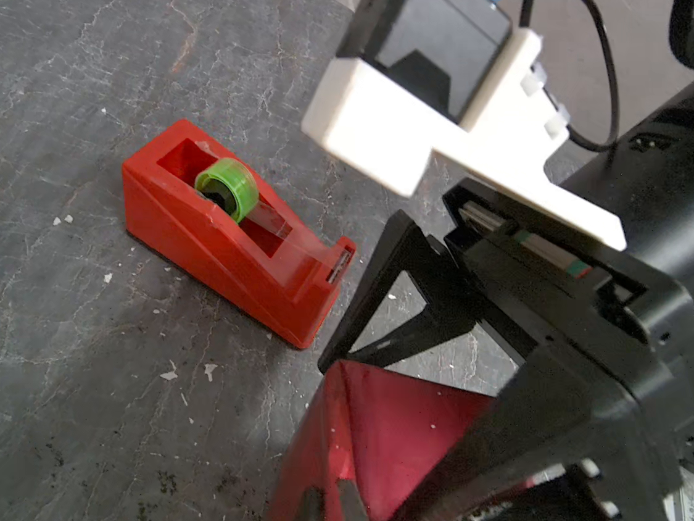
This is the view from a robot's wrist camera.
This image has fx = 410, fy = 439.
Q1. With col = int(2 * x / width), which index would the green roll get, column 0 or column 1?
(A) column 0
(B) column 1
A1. A

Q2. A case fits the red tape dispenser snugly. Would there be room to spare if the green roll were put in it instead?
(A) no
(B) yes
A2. B

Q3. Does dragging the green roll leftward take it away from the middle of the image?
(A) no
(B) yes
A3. B

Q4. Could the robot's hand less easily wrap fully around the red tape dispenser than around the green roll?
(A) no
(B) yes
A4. B

